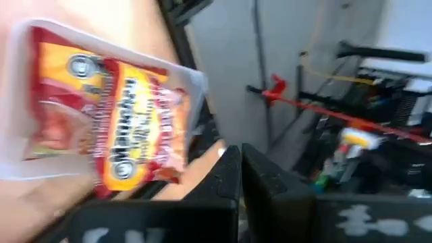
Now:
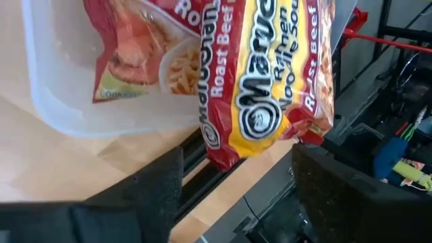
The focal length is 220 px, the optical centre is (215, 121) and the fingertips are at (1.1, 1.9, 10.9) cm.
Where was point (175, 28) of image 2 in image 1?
[84, 119]
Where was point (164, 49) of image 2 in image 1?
[76, 130]
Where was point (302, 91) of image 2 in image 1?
[155, 153]
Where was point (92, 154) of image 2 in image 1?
[22, 194]
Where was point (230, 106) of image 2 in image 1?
[104, 162]
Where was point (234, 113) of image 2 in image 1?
[106, 166]
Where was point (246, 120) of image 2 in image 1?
[113, 169]
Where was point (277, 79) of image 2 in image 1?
[134, 148]
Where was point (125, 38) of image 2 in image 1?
[51, 125]
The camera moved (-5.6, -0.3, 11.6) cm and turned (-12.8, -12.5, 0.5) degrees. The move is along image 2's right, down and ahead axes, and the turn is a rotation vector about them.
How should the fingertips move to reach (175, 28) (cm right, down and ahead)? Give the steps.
Match in image 1: (84, 119)
Lens distortion: small
Corrected for the turn = (84, 119) rotated by (12.8, 12.5, -0.5) degrees = (140, 72)
Parallax in y = 72 - 28 = 44 px
Pixels from centre = 72 - 121 = -49 px
Depth = (focal length · move down - pixels from centre · move ahead) / parallax = (220 · (-0.3) - (-49) · 11.6) / 44 = (-66 - (-568.4)) / 44 = 502.4 / 44 = 11.4 cm
Right of the camera = (x - centre x) · depth / focal length = (175 - 215) · 11.4 / 220 = -2.1 cm
Down from the camera = (y - centre y) · depth / focal length = (28 - 121) · 11.4 / 220 = -4.8 cm
From the fingertips = (right, down, depth) - fingertips = (-2.1, -4.8, 11.4) - (1.1, 1.9, 10.9) = (-3.2, -6.7, 0.5) cm
Between the fingers? no
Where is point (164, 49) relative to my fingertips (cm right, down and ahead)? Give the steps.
Match in image 1: (76, 130)
Lens distortion: small
Corrected for the turn = (76, 130) rotated by (12.8, 12.5, -0.5) degrees = (134, 83)
Parallax in y = 83 - 49 = 34 px
Pixels from centre = 83 - 121 = -38 px
Depth = (focal length · move down - pixels from centre · move ahead) / parallax = (220 · (-0.3) - (-38) · 11.6) / 34 = (-66 - (-440.8)) / 34 = 374.8 / 34 = 11.0 cm
Right of the camera = (x - centre x) · depth / focal length = (164 - 215) · 11.0 / 220 = -2.5 cm
Down from the camera = (y - centre y) · depth / focal length = (49 - 121) · 11.0 / 220 = -3.6 cm
From the fingertips = (right, down, depth) - fingertips = (-2.5, -3.6, 11.0) - (1.1, 1.9, 10.9) = (-3.6, -5.5, 0.1) cm
Between the fingers? no
